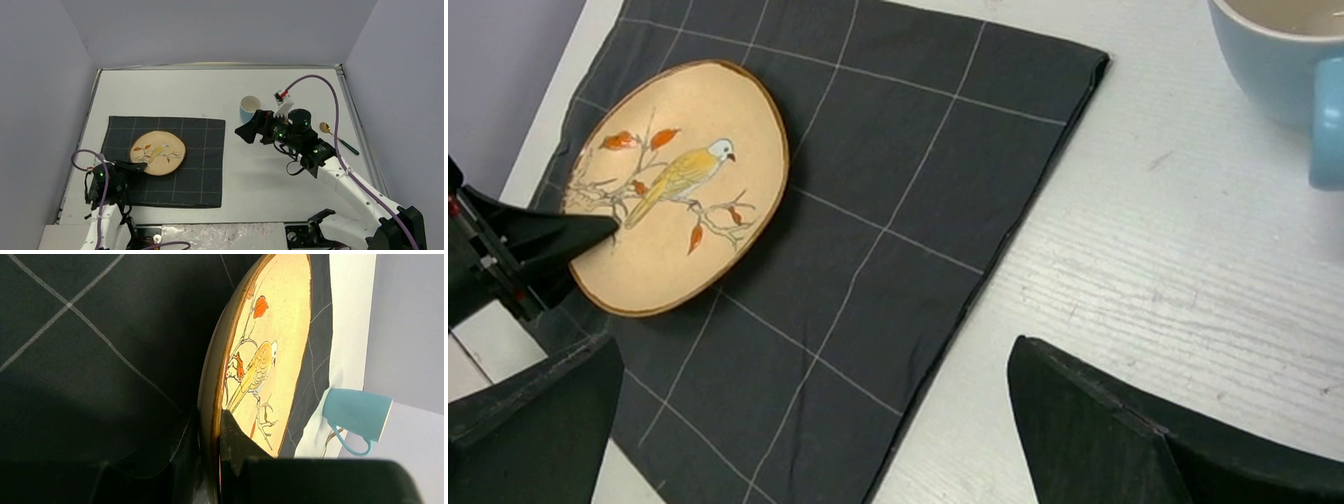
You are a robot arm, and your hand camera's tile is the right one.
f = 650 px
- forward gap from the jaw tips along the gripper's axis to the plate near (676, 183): 28.0 centimeters.
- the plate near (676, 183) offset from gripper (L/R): Left: 10.3 centimeters.
